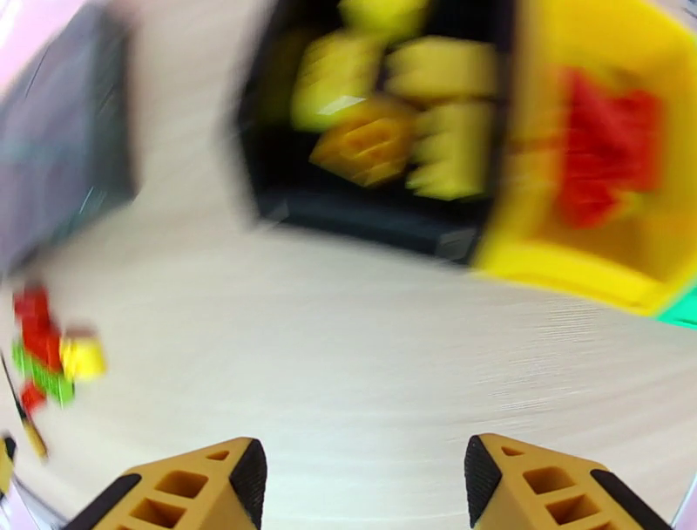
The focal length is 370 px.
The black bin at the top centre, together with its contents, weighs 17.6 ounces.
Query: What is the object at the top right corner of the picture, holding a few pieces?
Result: It is an open plastic bin.
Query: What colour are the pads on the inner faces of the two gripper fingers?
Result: Black
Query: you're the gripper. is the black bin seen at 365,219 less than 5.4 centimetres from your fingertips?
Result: no
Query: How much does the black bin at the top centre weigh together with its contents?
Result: It weighs 17.6 ounces together with its contents.
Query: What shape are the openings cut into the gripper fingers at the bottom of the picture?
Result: Roughly rectangular, with rounded corners
